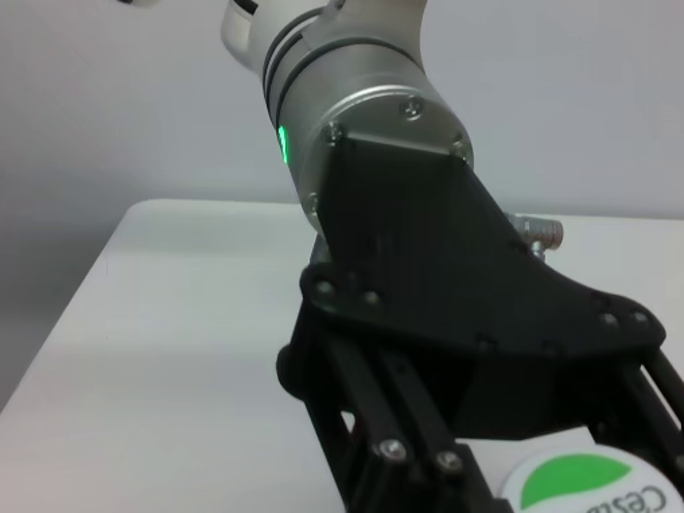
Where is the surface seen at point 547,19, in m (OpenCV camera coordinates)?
(0.177, -0.204, 0.694)

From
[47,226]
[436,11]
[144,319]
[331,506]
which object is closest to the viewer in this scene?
[331,506]

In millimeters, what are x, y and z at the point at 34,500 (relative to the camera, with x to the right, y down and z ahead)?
(-159, 126, 436)

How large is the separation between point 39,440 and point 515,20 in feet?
1.62

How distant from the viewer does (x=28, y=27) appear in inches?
27.64

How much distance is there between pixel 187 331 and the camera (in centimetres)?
58.2

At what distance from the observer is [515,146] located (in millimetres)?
749

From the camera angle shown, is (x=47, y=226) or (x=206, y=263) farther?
(x=47, y=226)

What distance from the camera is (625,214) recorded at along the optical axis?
2.565 ft

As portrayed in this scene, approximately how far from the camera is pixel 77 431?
48.5 cm

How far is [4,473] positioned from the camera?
1.490 feet

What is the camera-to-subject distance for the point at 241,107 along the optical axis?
2.405 ft

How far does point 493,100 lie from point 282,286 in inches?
10.25

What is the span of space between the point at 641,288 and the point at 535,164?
16.0 cm

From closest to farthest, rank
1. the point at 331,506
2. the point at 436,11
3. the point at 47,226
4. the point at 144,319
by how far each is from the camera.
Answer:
the point at 331,506 < the point at 144,319 < the point at 436,11 < the point at 47,226

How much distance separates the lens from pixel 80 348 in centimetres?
56.1

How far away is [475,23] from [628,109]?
0.534 feet

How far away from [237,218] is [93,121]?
0.15 m

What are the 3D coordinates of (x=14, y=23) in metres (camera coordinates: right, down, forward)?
(-0.276, -0.197, 0.701)

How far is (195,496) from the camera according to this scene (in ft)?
1.45

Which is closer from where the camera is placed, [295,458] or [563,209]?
[295,458]

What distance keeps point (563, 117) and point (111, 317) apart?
42.8 centimetres

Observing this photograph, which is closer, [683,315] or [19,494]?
[19,494]
